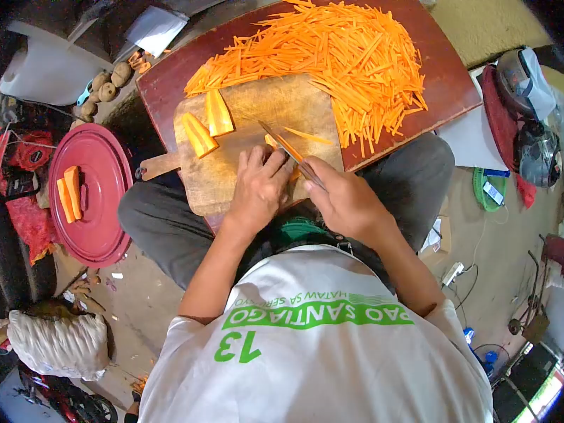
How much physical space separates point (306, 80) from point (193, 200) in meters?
0.30

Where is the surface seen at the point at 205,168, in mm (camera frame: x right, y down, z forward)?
(-138, -78, 370)

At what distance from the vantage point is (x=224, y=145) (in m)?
0.37

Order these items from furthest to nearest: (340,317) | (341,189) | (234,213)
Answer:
(234,213) → (341,189) → (340,317)

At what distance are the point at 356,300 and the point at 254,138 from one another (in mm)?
303

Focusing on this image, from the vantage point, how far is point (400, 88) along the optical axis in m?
0.32

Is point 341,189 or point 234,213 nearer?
point 341,189

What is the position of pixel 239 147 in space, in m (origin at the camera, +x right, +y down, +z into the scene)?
(-0.074, -0.115, 0.367)

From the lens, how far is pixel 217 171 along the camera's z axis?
369 millimetres

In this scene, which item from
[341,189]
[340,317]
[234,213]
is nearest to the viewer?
[340,317]

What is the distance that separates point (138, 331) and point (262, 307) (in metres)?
1.20

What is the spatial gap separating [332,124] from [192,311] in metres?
0.42

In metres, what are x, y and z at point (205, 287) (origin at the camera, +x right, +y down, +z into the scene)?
(-0.132, 0.130, 0.341)

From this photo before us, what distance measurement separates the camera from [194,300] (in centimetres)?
33.8

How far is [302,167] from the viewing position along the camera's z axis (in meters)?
0.30

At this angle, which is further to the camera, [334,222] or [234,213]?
[234,213]

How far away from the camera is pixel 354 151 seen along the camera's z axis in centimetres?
39.8

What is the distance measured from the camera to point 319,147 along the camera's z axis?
1.206 ft

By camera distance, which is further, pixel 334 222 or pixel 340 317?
pixel 334 222

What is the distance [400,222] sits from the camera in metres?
0.39

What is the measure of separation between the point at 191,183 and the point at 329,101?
295 millimetres

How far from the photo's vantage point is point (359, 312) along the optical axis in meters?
0.23

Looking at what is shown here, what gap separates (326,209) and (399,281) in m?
0.16
